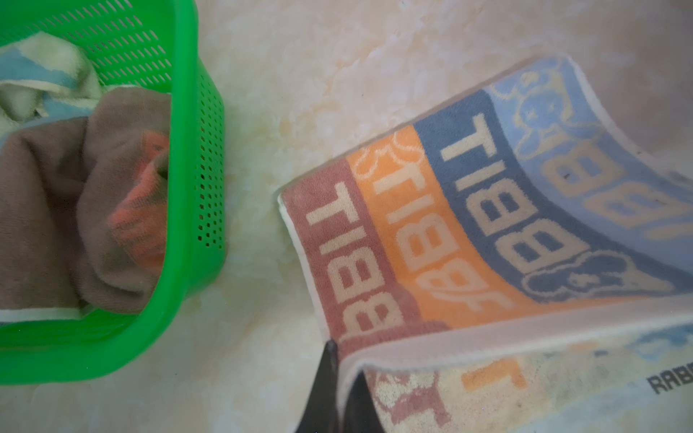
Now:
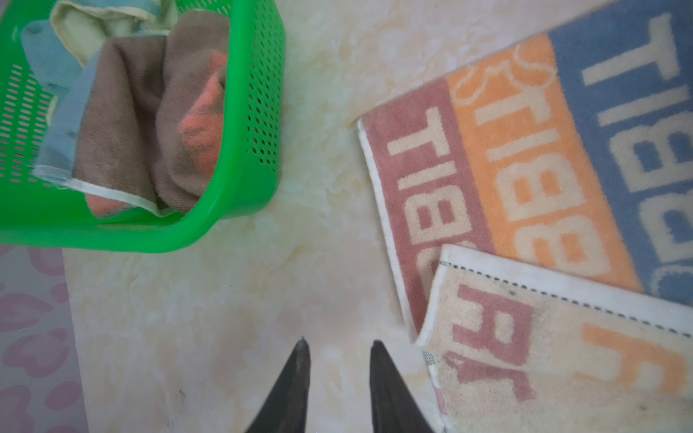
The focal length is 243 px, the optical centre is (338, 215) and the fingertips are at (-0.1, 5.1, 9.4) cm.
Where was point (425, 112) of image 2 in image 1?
[333, 186]
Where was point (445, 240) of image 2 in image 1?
[365, 294]
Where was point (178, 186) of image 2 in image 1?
[108, 284]
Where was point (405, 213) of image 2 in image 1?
[328, 274]
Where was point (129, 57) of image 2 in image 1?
[40, 149]
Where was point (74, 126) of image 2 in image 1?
out of view
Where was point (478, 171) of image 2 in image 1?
[382, 233]
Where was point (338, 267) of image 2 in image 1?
[291, 338]
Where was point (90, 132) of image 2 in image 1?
out of view
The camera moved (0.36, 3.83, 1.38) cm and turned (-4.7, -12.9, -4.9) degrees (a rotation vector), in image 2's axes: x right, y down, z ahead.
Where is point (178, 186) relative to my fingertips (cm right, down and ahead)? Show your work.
Same point in image 1: (108, 284)
Lens distortion: small, but non-square pixels can throw off triangulation
Depth ≈ 18.7 cm
Right of the camera = (x − centre x) × depth ÷ focal length = (178 − 338) × 18.7 ÷ 243 = -12.3 cm
Down from the camera = (y − centre y) × depth ÷ focal length = (186 − 215) × 18.7 ÷ 243 = -2.2 cm
Offset = (right, down, depth) − fingertips = (-12.3, -2.2, 18.7) − (-0.1, 5.1, 9.4) = (-12.2, -7.3, 9.3) cm
Would closing now pinch that exact spot? no
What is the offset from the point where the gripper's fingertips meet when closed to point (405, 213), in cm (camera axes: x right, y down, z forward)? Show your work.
Same point in image 1: (328, 274)
Lens distortion: small, but non-square pixels can throw off triangulation
Depth ≈ 19.0 cm
Right of the camera = (x − centre x) × depth ÷ focal length = (405 − 338) × 19.0 ÷ 243 = 5.2 cm
Down from the camera = (y − centre y) × depth ÷ focal length = (213 − 215) × 19.0 ÷ 243 = -0.2 cm
Offset = (right, down, depth) − fingertips = (5.2, -0.2, 19.0) − (-0.1, 5.1, 9.4) = (5.3, -5.3, 9.6) cm
Would closing now pinch that exact spot? no
